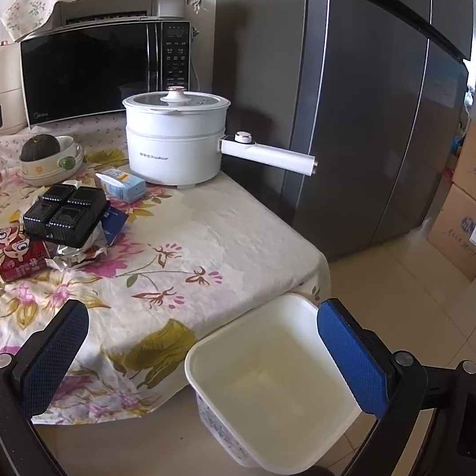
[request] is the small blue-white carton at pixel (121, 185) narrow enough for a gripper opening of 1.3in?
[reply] Nope.
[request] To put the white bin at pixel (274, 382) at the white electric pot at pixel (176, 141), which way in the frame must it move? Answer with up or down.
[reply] Up.
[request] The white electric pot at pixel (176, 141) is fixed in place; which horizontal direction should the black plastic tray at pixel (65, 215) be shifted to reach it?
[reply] Right.
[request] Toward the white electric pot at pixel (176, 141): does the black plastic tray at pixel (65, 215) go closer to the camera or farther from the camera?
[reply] Farther.
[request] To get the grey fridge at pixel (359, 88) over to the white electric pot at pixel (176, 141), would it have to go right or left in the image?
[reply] Left.
